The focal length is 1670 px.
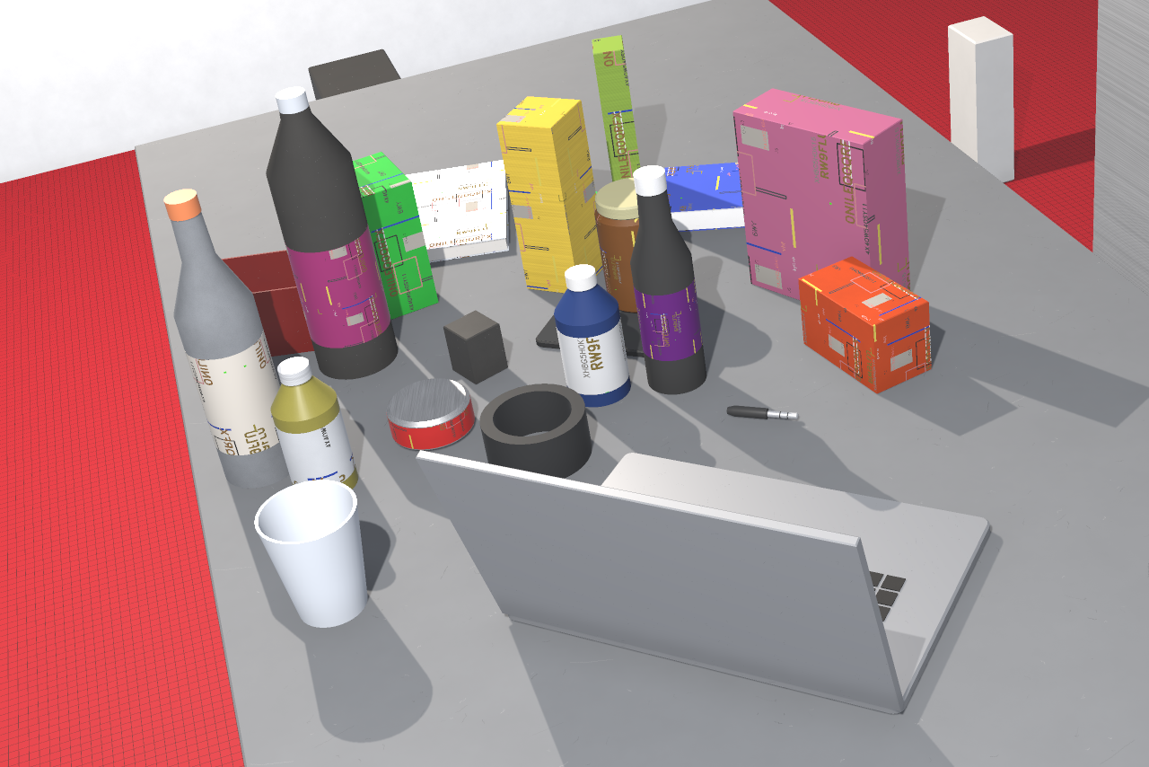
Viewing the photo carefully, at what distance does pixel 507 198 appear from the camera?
82.38 inches

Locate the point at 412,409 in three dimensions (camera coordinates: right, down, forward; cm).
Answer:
(-16.0, 2.6, 165.0)

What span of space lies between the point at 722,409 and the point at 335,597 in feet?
1.428

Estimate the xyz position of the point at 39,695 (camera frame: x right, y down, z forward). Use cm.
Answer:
(-92.4, 53.9, 289.2)

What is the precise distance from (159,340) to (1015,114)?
2.181m

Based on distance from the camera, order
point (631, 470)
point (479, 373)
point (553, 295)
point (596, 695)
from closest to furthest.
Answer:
point (596, 695) < point (631, 470) < point (479, 373) < point (553, 295)

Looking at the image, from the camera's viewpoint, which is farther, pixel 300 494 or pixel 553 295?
pixel 553 295

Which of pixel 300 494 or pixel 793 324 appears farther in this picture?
pixel 793 324

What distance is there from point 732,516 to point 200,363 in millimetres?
634

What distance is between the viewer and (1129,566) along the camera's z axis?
135.8 cm

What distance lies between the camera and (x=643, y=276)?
1601mm

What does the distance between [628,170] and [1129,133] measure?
1196mm

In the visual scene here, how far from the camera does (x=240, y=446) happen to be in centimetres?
161.3

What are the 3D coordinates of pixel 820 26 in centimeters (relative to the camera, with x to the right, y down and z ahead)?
(71.8, -104.3, 489.4)

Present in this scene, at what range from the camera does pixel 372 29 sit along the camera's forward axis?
4.909m

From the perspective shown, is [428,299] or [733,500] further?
[428,299]

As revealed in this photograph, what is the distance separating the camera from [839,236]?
5.552ft

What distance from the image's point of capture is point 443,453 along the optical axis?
1.642m

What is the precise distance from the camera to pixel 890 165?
165.1 cm

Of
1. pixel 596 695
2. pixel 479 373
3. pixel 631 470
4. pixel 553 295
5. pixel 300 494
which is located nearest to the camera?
pixel 596 695

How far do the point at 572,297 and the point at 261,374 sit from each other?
1.004 ft

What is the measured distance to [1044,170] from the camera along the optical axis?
155.46 inches

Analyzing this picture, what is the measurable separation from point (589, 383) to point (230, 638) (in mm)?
434
